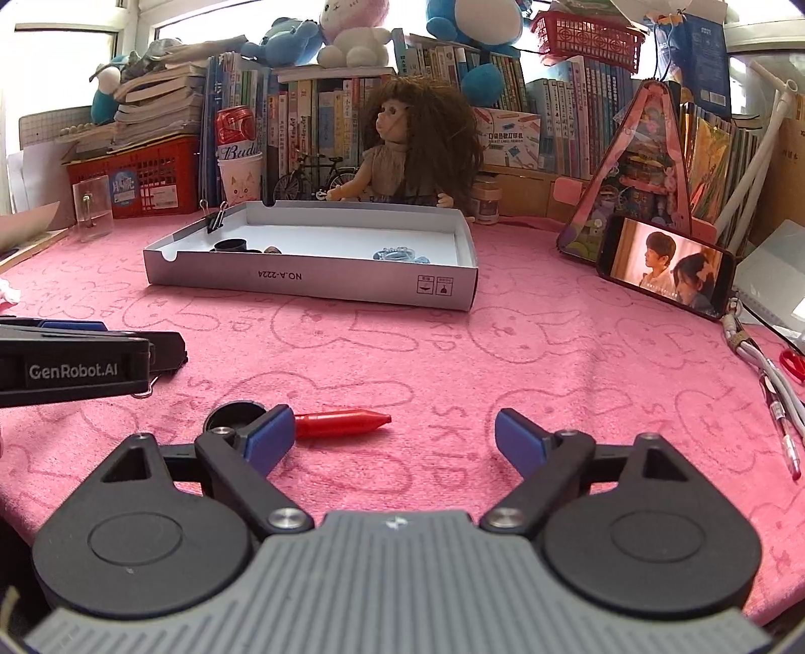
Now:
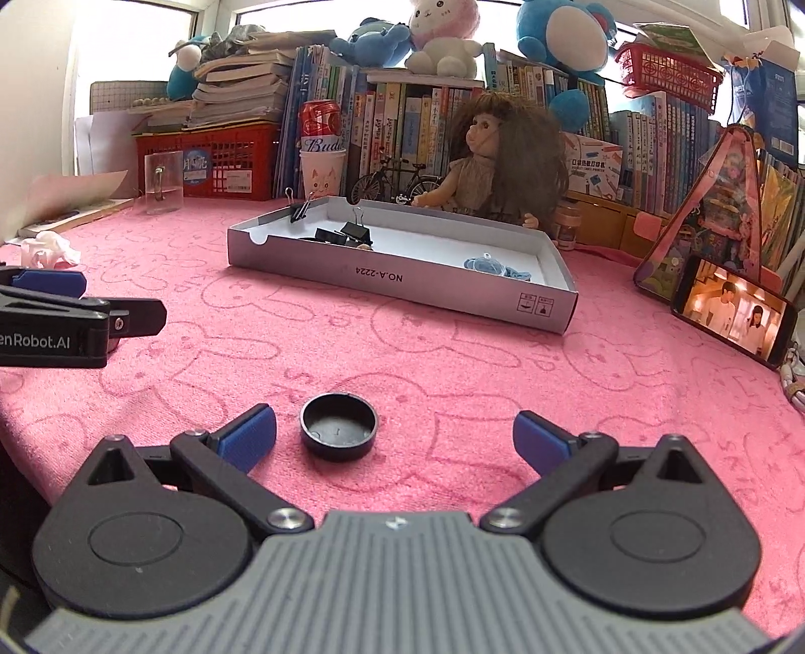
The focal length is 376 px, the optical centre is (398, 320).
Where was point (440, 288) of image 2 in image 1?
[338, 281]
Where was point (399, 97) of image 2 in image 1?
[311, 93]
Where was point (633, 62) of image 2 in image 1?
[547, 30]
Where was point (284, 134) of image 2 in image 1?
[203, 145]
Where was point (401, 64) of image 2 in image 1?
[313, 60]
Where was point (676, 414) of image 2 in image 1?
[591, 381]
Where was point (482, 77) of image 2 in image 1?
[392, 63]
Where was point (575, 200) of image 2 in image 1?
[495, 174]
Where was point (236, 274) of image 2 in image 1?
[154, 293]
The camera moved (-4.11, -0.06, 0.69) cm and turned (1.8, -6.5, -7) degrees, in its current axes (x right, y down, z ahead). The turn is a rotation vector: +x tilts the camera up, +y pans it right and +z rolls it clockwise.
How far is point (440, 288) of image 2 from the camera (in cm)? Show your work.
Same point in image 1: (338, 281)
Lens distortion: small
Corrected for the turn = (338, 281) rotated by (-1.8, 6.5, 7) degrees = (386, 289)
Parallax in x = 386 − 440 = -54 px
Pixels from centre = 386 − 398 = -12 px
Depth = (focal length × move right − pixels from centre × move ahead) / parallax = (376 × (-4.11) − (-12) × 0.69) / (-54) = (-1545.36 − (-8.28)) / (-54) = -1537.08 / (-54) = 28.5 cm
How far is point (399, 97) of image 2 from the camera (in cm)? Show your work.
Same point in image 1: (311, 93)
Lens distortion: too large to triangulate
Estimated depth ≈ 57.5 cm
